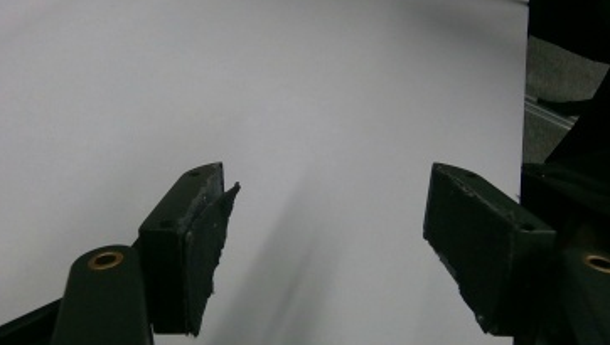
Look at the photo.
- How far does the camera sit from the surface at (36, 0), in mm? Just the number.
= 231
- How far does the camera sit from the surface at (447, 56), in mm? Just the number.
= 294
- How far does the camera sit from the surface at (412, 24), in mm? Just the number.
= 308
- How far does the camera sit from the surface at (0, 159), in mm? Just the number.
= 171
- How far does the camera sit from the surface at (81, 226), in mm? Just the number.
= 163
- How far does the camera sit from the surface at (235, 251), in mm? Just the number.
= 173
- Guess how far the surface at (369, 49) is from the lens. [mm] Just the number.
= 277
- Give an estimate of the distance between the surface at (36, 0) and the surface at (235, 251). [mm] Just the number.
= 215
